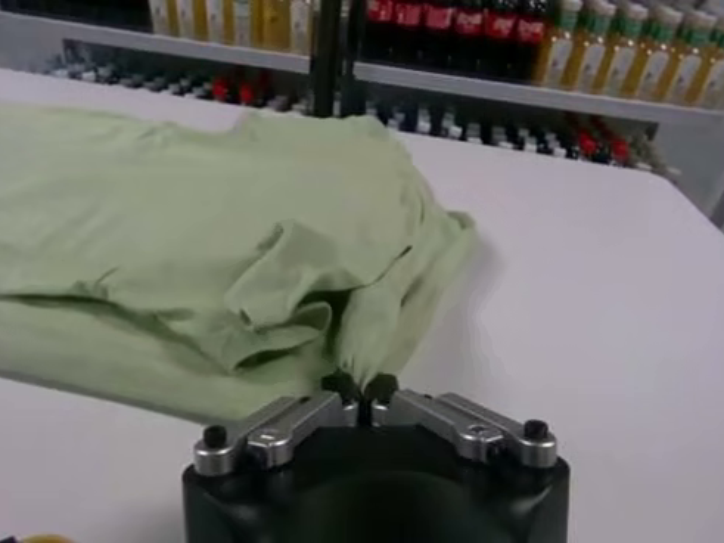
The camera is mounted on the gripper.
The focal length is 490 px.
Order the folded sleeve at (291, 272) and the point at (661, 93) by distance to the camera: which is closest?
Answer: folded sleeve at (291, 272)
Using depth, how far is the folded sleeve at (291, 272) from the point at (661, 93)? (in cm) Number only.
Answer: 123.5
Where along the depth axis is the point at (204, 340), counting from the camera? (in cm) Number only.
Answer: 24.7
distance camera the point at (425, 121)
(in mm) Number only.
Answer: 1275
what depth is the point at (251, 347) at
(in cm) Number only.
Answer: 26.0
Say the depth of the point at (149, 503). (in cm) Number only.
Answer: 18.6
